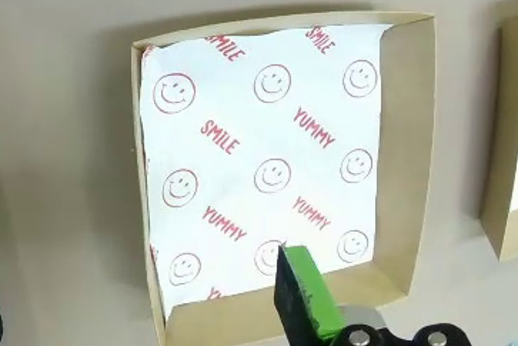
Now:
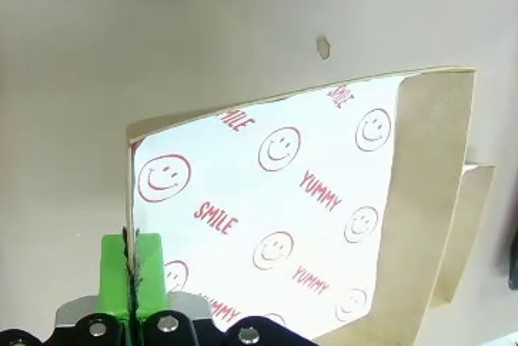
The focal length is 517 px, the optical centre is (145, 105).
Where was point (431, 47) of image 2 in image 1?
out of view
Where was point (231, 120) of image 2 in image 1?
moved
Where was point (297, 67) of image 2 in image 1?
out of view
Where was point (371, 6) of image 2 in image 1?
out of view
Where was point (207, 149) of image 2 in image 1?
moved
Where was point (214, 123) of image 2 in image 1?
moved
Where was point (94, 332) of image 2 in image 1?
on the gripper
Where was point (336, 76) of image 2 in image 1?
out of view
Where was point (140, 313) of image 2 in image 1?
on the gripper
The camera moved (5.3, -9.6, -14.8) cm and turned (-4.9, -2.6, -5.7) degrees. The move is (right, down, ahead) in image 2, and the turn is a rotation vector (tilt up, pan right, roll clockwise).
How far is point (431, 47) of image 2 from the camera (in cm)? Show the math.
In image 1: out of view, so can't triangulate
Estimated depth ≈ 33.8 cm
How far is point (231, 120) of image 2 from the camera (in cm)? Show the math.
In image 1: it moved, so can't triangulate
Estimated depth ≈ 16.0 cm
